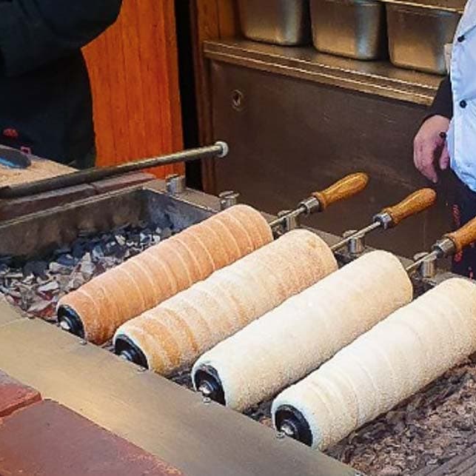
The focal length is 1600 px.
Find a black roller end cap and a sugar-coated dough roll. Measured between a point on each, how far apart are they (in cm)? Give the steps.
Black roller end cap: at (293, 423), depth ≈ 161.4 cm
Sugar-coated dough roll: at (394, 360), depth ≈ 167.3 cm
Offset across the image ≈ 12.0 cm
Depth offset = 167.3 - 161.4 = 5.9 cm
Total distance = sqrt(offset across the image^2 + depth offset^2) = sqrt(12.0^2 + 5.9^2) = 13.4 cm
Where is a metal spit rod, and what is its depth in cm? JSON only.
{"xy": [392, 215], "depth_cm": 193.4}
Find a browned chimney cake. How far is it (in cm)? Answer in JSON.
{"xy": [227, 300], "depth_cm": 178.4}
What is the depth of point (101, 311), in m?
1.808
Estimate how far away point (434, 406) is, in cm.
174.2
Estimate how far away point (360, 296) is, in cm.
177.3
